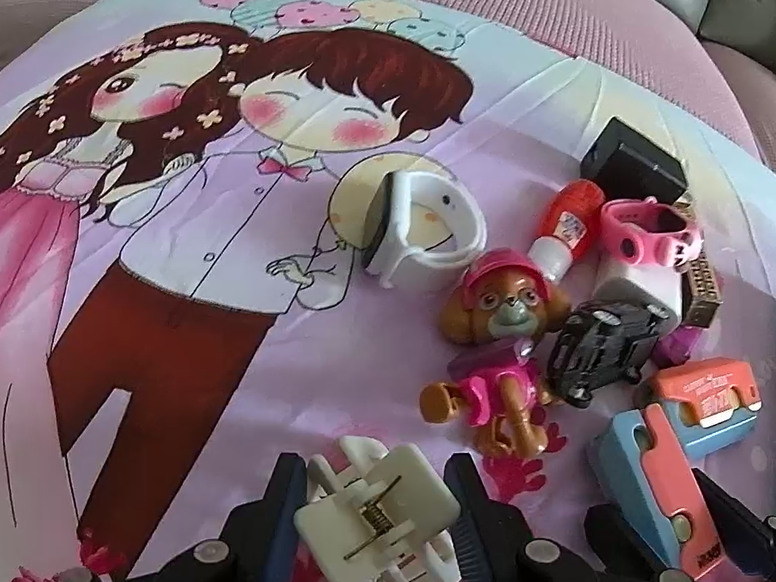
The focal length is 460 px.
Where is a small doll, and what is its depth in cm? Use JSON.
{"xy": [503, 306], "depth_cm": 15.6}
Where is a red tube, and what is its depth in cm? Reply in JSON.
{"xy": [568, 229], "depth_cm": 19.2}
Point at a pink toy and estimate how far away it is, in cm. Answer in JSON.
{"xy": [639, 232], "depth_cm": 16.7}
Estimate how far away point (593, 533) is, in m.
0.147
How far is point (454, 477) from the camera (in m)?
0.107
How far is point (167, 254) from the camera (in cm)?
18.2
